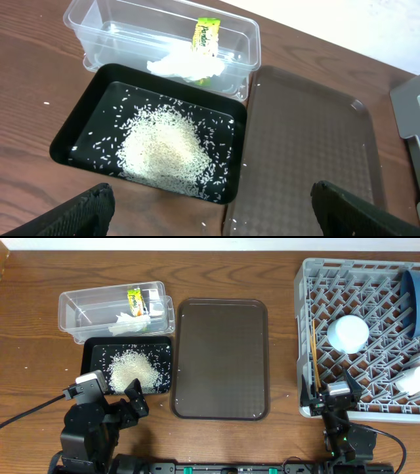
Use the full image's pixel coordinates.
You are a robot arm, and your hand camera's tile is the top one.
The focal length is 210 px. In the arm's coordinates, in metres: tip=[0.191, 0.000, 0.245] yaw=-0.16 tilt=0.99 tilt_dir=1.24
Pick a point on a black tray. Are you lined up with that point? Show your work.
Black tray: pixel (79, 132)
Spot straight below the gripper: (165, 224)
Error right in the image ~ -0.151 m
Error up in the image ~ 0.129 m
Image right, in the arm's axes = (cos(yaw), sin(yaw)) = (cos(-0.16), sin(-0.16)) = (0.987, -0.159)
Image up, in the arm's axes = (-sin(yaw), cos(yaw)) = (0.159, 0.987)
Move = error right * image right + error up * image up = -0.151 * (0.987, -0.159) + 0.129 * (0.159, 0.987) = (-0.129, 0.151) m
Goal = tip + move = (0.191, 0.000) + (-0.129, 0.151) = (0.062, 0.151) m
Distance to move = sqrt((-0.129)**2 + 0.151**2) = 0.199 m
Lined up (within 0.02 m)? 0.199 >= 0.02, so no
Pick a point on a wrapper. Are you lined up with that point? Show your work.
Wrapper: pixel (208, 35)
Spot straight below the gripper: (165, 224)
Error right in the image ~ 0.039 m
Error up in the image ~ 0.331 m
Image right, in the arm's axes = (cos(yaw), sin(yaw)) = (cos(-0.16), sin(-0.16)) = (0.987, -0.159)
Image up, in the arm's axes = (-sin(yaw), cos(yaw)) = (0.159, 0.987)
Move = error right * image right + error up * image up = 0.039 * (0.987, -0.159) + 0.331 * (0.159, 0.987) = (0.091, 0.320) m
Goal = tip + move = (0.191, 0.000) + (0.091, 0.320) = (0.282, 0.320) m
Distance to move = sqrt(0.091**2 + 0.320**2) = 0.333 m
Lined up (within 0.02 m)? 0.333 >= 0.02, so no
